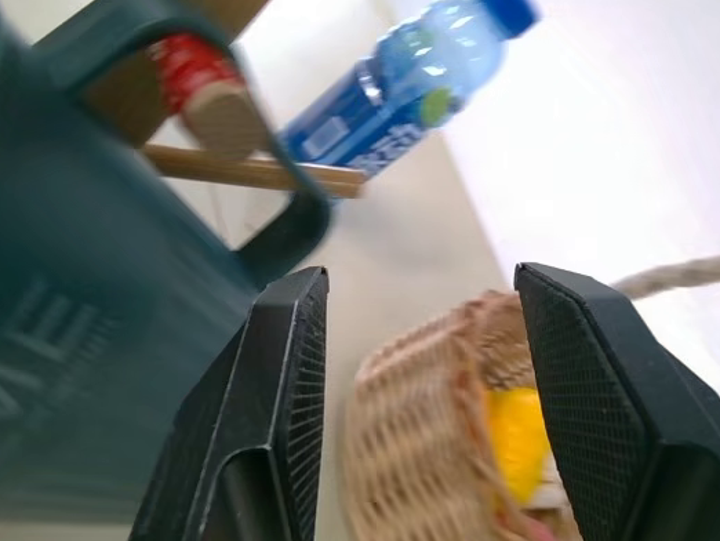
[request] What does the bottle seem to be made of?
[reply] It seems to be made of clear, bluish plastic.
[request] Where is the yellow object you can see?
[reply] It is inside the basket, partly hidden behind your right finger.
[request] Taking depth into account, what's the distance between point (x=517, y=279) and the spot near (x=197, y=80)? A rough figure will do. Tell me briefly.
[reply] Just about 3 inches.
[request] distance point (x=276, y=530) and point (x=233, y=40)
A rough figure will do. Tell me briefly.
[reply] roughly 4 inches
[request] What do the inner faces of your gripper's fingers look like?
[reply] They are covered in fine ridges.
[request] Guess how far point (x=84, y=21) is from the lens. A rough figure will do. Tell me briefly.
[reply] The depth is 4 inches.
